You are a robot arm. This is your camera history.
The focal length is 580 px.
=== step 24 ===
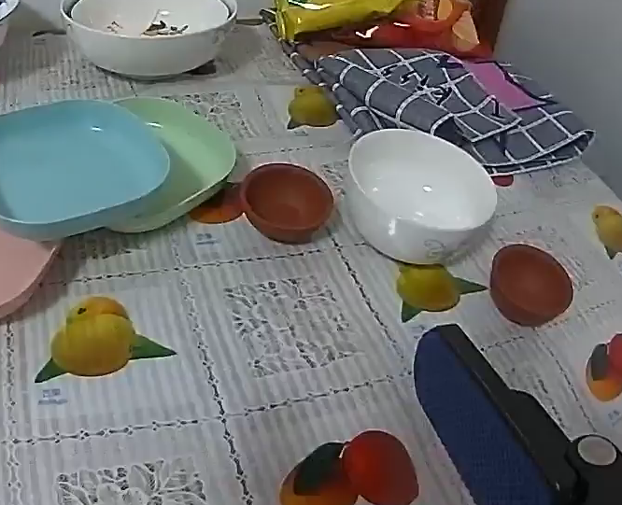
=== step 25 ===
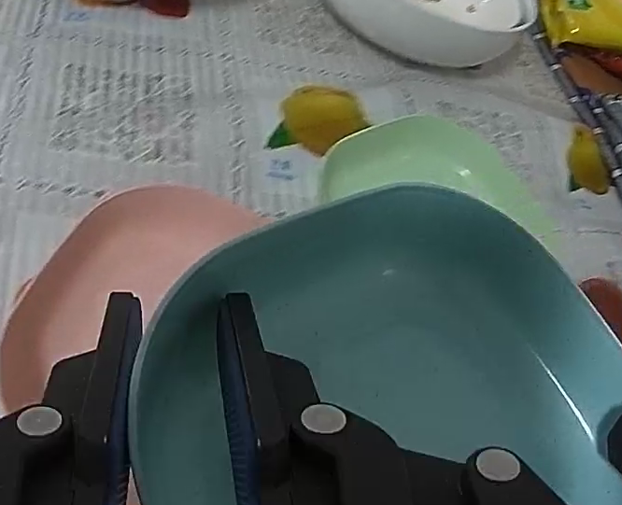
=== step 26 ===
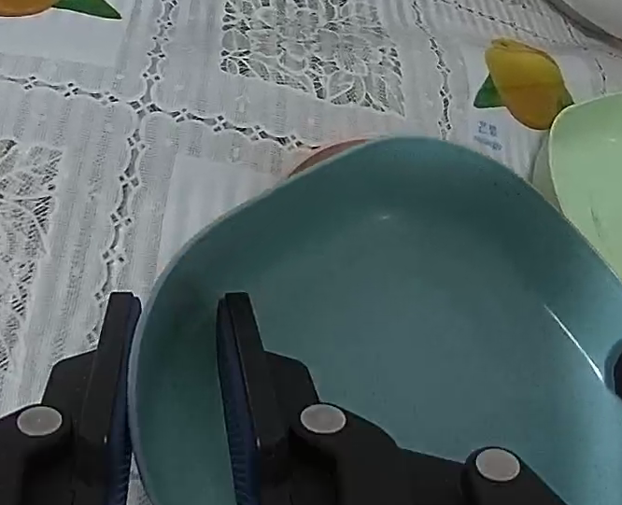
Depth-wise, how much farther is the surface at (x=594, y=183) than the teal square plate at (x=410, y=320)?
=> About 107 mm.
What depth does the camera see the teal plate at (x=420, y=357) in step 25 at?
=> About 164 mm.
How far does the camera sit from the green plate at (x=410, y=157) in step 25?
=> About 350 mm.
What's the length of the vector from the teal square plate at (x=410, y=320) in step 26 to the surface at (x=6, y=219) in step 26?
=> About 128 mm.
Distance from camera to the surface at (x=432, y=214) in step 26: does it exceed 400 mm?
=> No.
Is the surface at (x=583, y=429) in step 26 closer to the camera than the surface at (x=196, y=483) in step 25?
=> No.
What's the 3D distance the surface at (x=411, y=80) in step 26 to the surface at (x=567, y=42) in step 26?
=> About 147 mm.
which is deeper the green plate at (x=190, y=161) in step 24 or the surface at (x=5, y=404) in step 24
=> The green plate at (x=190, y=161) in step 24.
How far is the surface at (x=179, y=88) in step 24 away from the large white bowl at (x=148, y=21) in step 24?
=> About 146 mm.
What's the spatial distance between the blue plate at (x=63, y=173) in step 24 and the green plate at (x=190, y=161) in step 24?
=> About 117 mm.
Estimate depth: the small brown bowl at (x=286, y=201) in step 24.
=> About 458 mm.
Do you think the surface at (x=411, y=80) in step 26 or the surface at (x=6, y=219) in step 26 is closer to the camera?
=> The surface at (x=6, y=219) in step 26.
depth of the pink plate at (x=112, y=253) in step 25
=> About 245 mm.
